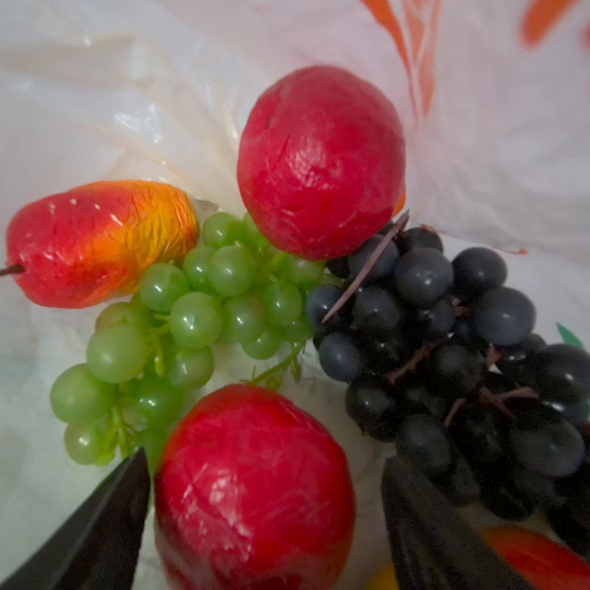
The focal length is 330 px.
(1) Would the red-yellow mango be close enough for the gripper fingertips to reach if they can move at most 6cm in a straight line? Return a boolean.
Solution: False
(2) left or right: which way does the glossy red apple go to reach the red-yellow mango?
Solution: Left.
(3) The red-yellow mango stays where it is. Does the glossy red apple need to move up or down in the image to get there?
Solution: Up.
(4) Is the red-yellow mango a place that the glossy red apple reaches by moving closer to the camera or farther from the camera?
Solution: Farther.
